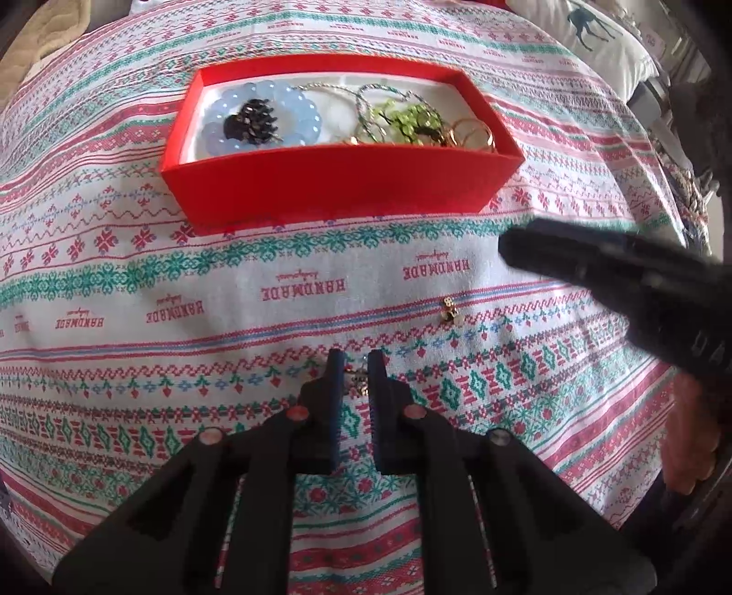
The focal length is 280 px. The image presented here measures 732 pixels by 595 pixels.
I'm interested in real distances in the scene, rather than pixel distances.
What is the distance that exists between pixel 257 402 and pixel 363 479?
59mm

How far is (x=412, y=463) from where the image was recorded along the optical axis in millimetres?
65

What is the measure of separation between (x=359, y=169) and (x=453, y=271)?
74 millimetres

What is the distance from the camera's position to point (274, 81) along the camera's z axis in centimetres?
13.1

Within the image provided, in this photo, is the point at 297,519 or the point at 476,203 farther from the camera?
the point at 476,203

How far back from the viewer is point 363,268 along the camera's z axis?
5.51 inches

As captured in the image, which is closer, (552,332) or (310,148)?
(310,148)

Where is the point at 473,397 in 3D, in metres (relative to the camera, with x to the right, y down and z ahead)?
(0.061, 0.055, 0.126)

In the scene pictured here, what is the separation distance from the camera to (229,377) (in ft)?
0.384

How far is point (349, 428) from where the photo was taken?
4.53 inches

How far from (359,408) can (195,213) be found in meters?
0.121

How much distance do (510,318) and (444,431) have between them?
0.105 meters

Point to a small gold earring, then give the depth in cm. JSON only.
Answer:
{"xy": [359, 382], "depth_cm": 12.6}

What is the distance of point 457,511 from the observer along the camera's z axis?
0.042 metres

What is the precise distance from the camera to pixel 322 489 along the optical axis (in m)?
0.100

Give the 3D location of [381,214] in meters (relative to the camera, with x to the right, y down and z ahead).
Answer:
(0.015, -0.041, 0.152)

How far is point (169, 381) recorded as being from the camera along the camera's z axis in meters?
0.108

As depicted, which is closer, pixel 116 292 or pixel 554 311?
pixel 116 292
